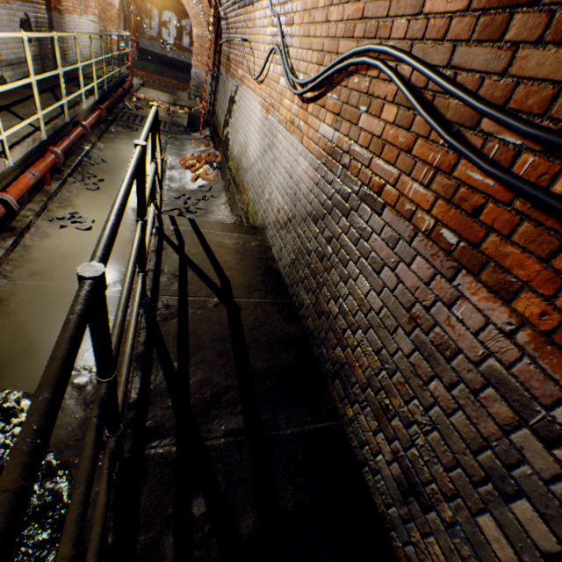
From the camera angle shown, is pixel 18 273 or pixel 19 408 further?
pixel 18 273

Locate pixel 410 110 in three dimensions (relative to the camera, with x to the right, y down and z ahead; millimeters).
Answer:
(686, -905, 1488)

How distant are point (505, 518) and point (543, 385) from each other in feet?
1.75

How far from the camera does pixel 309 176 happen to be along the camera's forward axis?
2.67 meters

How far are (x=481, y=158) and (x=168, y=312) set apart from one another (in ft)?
7.41

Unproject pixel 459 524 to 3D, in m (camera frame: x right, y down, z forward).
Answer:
(0.76, 1.03, 1.19)

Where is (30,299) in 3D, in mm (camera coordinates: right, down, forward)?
(-2867, 216, 3213)

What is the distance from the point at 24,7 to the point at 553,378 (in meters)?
10.8

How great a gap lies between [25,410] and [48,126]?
4778 millimetres

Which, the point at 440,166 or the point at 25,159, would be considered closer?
the point at 440,166

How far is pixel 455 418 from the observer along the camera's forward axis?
48.3 inches

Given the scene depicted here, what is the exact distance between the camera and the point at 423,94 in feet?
4.60

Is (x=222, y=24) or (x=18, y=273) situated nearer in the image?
(x=18, y=273)

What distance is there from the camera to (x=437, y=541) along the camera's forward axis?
4.20ft

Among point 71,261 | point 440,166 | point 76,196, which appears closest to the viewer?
point 440,166

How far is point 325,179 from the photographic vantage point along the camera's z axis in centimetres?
238

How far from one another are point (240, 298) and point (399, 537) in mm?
2008

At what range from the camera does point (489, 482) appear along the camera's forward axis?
1.09 metres

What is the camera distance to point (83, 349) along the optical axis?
2.93m

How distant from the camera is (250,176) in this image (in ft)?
15.8

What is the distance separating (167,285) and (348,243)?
5.46ft

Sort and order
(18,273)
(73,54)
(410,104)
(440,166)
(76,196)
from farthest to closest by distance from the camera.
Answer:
(73,54) > (76,196) > (18,273) > (410,104) > (440,166)

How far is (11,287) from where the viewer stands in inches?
129
